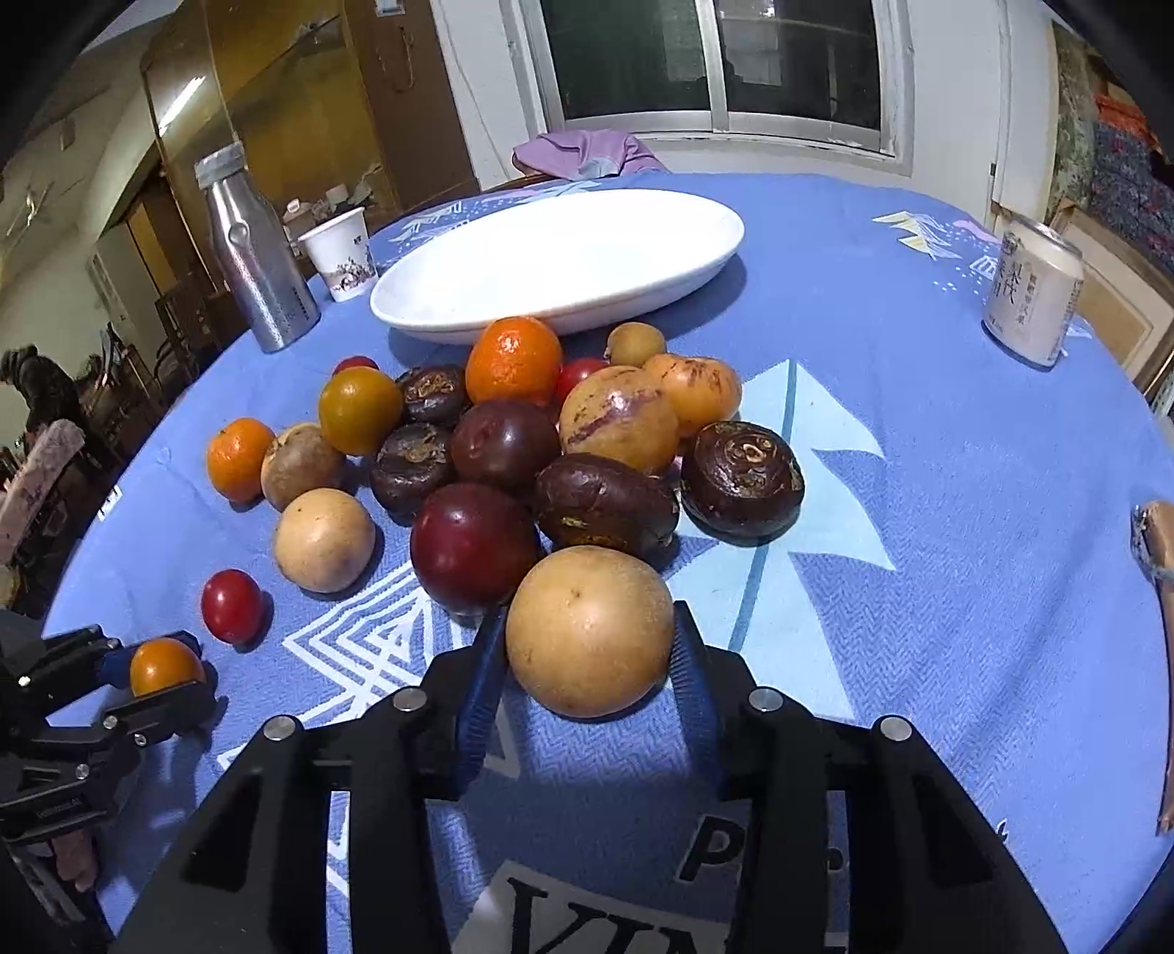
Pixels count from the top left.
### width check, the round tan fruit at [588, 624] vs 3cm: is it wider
Yes

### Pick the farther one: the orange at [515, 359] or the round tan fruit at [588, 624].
The orange

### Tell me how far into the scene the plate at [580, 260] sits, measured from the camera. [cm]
Around 29.5cm

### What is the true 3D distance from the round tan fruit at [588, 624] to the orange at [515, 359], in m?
Around 0.111m

